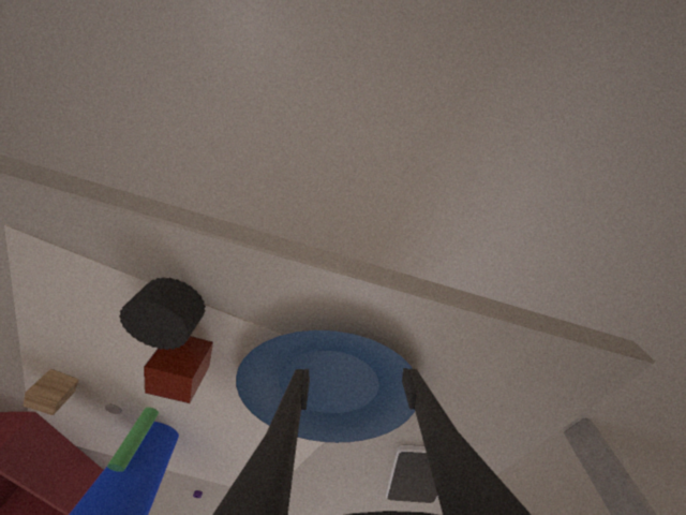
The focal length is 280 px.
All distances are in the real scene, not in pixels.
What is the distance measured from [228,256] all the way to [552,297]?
1.11m

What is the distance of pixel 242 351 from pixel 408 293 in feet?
0.56

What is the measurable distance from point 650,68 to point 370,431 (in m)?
0.95

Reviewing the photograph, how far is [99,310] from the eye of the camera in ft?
0.85

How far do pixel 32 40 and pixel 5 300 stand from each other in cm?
79.2

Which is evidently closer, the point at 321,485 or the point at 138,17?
the point at 321,485

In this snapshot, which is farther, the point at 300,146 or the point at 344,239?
the point at 344,239

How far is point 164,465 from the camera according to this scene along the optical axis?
33.8 cm

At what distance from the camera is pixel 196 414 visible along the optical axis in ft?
1.13

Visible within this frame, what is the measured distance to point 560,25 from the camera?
1.967 feet

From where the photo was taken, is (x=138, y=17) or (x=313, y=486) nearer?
(x=313, y=486)

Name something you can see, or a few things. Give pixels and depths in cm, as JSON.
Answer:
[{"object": "cup", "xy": [134, 480], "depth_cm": 30.4}, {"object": "cylinder", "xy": [133, 440], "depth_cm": 31.1}, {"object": "cube", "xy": [50, 392], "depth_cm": 29.6}, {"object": "phone", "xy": [411, 476], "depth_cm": 38.9}, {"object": "block", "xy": [178, 370], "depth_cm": 24.1}, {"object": "plate", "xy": [338, 386], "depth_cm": 29.5}]

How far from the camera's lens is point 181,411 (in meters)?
0.34

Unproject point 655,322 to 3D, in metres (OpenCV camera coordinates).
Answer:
(1.115, 0.231, 1.008)

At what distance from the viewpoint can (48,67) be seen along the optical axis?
0.69 m

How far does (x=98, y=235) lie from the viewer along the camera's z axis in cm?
21.9

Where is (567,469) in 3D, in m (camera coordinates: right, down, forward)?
(1.265, 1.193, 1.592)

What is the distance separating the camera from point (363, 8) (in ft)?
1.97
